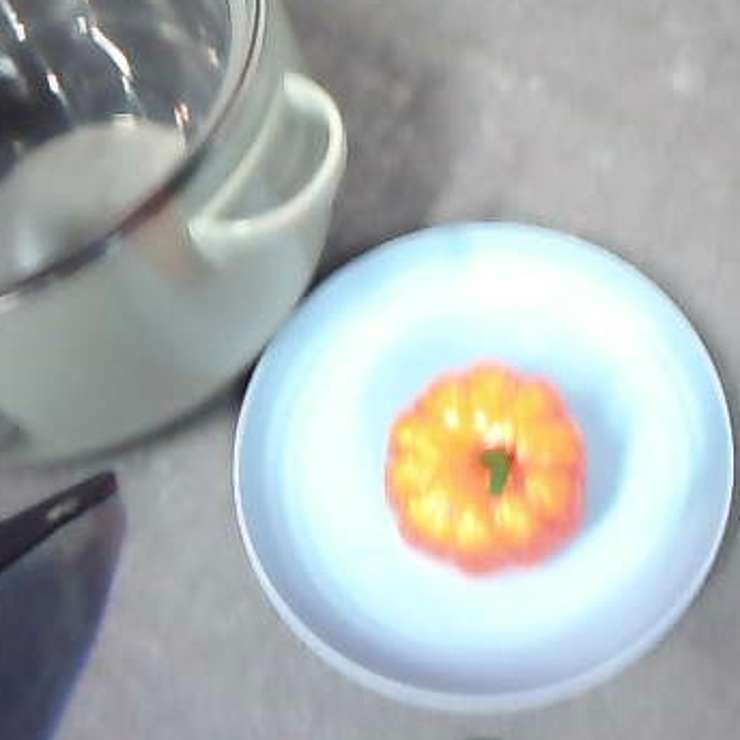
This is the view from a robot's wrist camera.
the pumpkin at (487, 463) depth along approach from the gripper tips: 0.189 meters
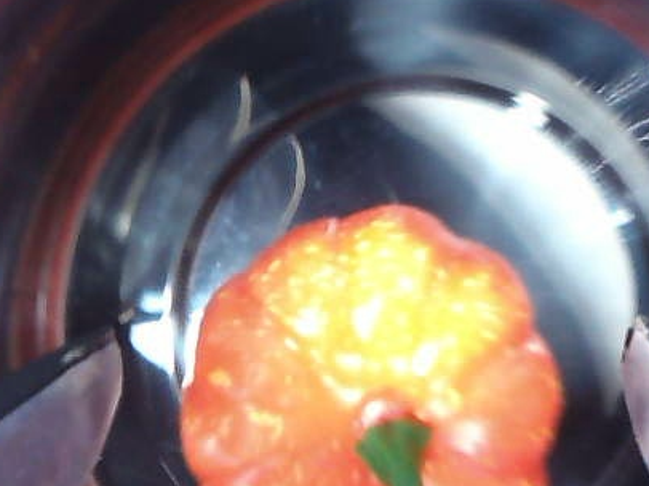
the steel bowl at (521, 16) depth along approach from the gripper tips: 0.081 meters
